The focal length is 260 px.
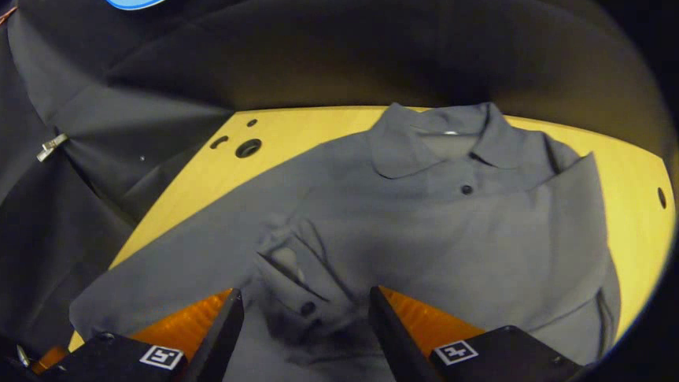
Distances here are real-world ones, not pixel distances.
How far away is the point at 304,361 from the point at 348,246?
0.451 feet

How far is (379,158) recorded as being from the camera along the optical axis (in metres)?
0.325

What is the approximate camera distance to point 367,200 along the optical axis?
0.290m

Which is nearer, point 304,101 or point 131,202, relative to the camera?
point 304,101

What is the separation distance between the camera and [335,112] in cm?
45.6

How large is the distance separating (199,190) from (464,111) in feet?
1.553

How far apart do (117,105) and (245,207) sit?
54.6cm

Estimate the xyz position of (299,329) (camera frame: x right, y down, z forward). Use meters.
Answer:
(-0.032, 0.147, 0.201)

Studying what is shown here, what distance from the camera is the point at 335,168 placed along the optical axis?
0.333 meters

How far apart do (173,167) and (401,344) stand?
784 mm

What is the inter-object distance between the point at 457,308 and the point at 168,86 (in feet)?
2.252

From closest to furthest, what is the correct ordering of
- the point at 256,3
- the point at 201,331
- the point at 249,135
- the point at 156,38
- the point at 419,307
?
the point at 201,331, the point at 419,307, the point at 256,3, the point at 156,38, the point at 249,135

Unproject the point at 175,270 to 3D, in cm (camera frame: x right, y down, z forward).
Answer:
(-21.3, 12.4, 26.7)

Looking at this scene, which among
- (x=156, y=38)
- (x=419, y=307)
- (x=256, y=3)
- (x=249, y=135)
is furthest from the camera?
(x=249, y=135)

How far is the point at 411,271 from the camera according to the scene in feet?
0.735

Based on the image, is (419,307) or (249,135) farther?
(249,135)

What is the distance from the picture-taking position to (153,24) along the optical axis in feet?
0.787

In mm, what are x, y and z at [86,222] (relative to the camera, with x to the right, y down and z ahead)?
(-810, 127, 502)

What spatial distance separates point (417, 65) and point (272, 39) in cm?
21.3

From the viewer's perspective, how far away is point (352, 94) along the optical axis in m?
0.417

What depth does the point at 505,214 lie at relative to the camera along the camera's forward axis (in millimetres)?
235

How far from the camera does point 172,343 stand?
68mm

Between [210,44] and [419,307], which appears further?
[210,44]
